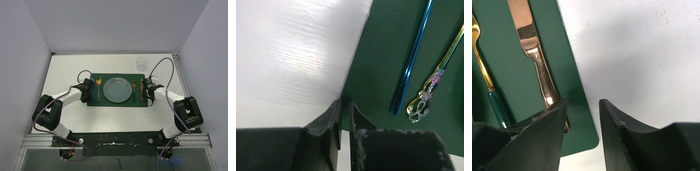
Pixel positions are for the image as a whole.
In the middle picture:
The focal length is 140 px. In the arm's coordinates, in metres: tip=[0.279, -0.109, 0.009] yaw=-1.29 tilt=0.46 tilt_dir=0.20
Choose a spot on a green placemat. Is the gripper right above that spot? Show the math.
Green placemat: pixel (385, 71)
Going straight down, the gripper lands at: (347, 100)
Offset right in the picture ~ 0.039 m
Offset up in the picture ~ 0.033 m
Picture right, in the arm's axes = (cos(yaw), sin(yaw)) = (cos(-1.29), sin(-1.29)) = (0.277, -0.961)
Picture up, in the arm's axes = (-sin(yaw), cos(yaw)) = (0.961, 0.277)
Move = offset right * picture right + offset up * picture up = 0.039 * (0.277, -0.961) + 0.033 * (0.961, 0.277) = (0.043, -0.028) m
New position = tip + move = (0.279, -0.109) + (0.043, -0.028) = (0.322, -0.137) m
Distance to move = sqrt(0.043**2 + (-0.028)**2) = 0.051 m
Lined up (within 0.02 m)? 0.051 >= 0.02, so no
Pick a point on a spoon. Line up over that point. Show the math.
Spoon: pixel (435, 82)
Going straight down, the gripper lands at: (347, 100)
Offset right in the picture ~ 0.092 m
Offset up in the picture ~ 0.021 m
Picture right, in the arm's axes = (cos(yaw), sin(yaw)) = (cos(-1.29), sin(-1.29)) = (0.277, -0.961)
Picture up, in the arm's axes = (-sin(yaw), cos(yaw)) = (0.961, 0.277)
Move = offset right * picture right + offset up * picture up = 0.092 * (0.277, -0.961) + 0.021 * (0.961, 0.277) = (0.046, -0.083) m
New position = tip + move = (0.279, -0.109) + (0.046, -0.083) = (0.325, -0.192) m
Distance to move = sqrt(0.046**2 + (-0.083)**2) = 0.095 m
Lined up already (within 0.02 m)? 0.095 >= 0.02, so no
